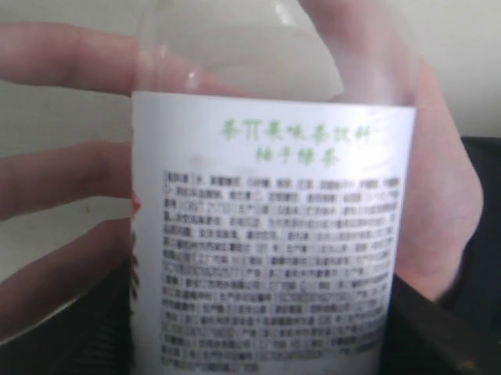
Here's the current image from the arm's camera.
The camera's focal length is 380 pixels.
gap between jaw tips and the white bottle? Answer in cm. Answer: around 7.1 centimetres
